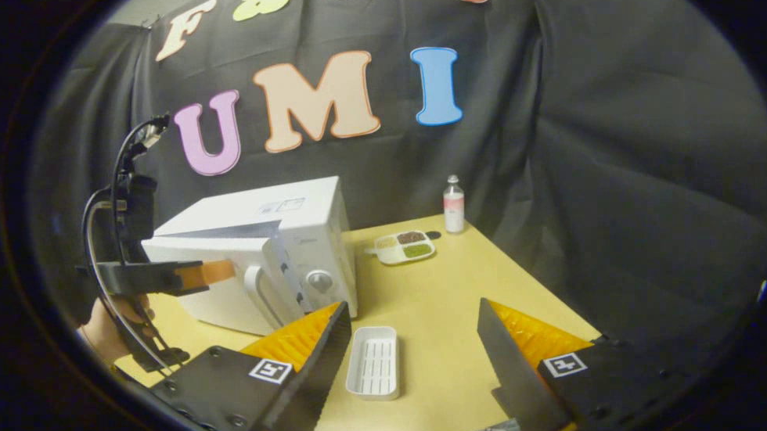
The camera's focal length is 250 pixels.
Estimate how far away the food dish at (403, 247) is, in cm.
70.8
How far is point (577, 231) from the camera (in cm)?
72.4
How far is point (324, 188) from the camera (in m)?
0.536
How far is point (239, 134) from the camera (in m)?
0.653
